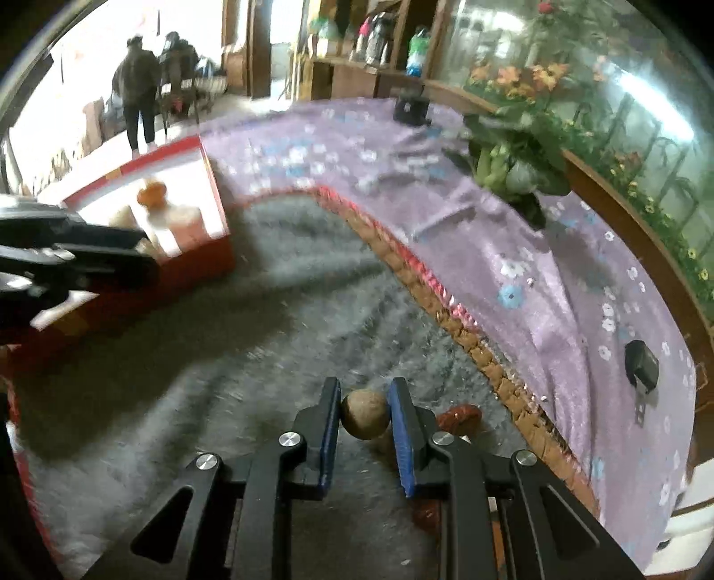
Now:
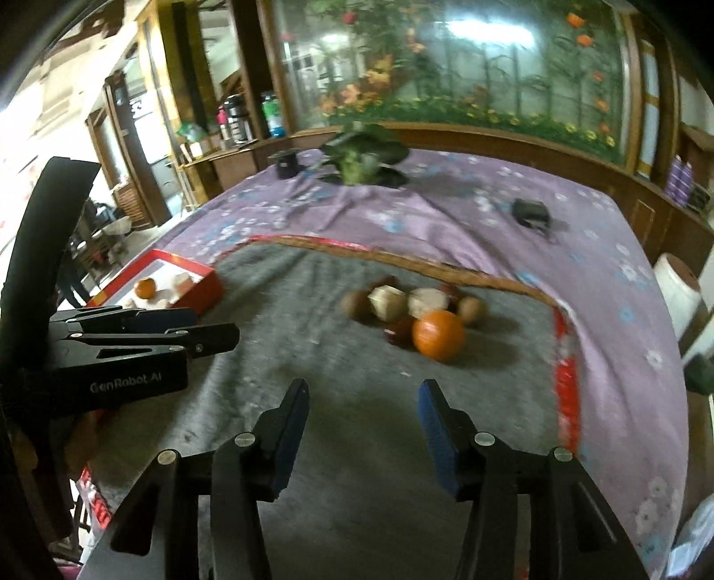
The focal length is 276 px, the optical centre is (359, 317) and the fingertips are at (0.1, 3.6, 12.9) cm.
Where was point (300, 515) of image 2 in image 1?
out of view
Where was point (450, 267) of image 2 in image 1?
[545, 422]
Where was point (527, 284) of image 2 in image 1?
[591, 485]
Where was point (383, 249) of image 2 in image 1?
[487, 338]
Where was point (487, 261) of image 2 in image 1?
[582, 431]
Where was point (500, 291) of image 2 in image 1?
[568, 495]
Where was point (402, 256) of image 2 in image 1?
[504, 369]
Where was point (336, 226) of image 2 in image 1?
[438, 239]
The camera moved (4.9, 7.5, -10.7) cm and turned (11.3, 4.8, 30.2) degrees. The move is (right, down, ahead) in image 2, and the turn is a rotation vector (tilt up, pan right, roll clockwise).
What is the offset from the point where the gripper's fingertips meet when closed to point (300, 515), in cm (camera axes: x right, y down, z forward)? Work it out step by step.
Match in image 1: out of view, so can't triangulate
Depth by eye ≈ 12.6 cm
Right of the camera ≈ -3.4 cm
Down from the camera ≈ 11.4 cm
From the fingertips = (right, down, depth) - fingertips = (-3.4, 11.4, 12.6) - (0.1, 3.6, 12.9) = (-3.5, 7.8, -0.3) cm
Between the fingers? no
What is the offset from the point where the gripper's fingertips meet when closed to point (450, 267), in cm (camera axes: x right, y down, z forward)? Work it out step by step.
Match in image 1: (545, 422)
Lens distortion: too large to triangulate
Depth by eye ≈ 24.6 cm
Right of the camera ≈ 8.5 cm
Down from the camera ≈ -4.7 cm
From the fingertips = (right, down, depth) - fingertips = (8.5, -4.7, 24.6) - (0.1, 3.6, 12.9) = (8.4, -8.3, 11.7) cm
Between the fingers? no
